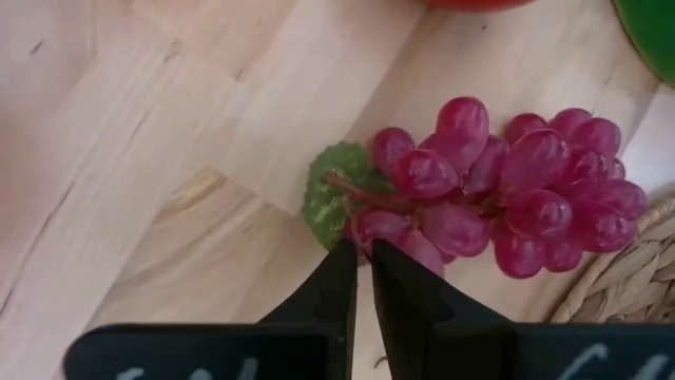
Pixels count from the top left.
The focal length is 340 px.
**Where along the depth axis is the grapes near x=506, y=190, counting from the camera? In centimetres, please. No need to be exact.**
11

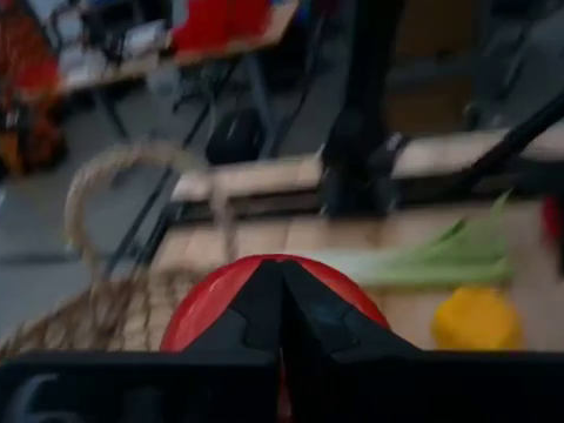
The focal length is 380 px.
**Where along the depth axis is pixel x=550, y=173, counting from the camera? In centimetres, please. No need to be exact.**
30

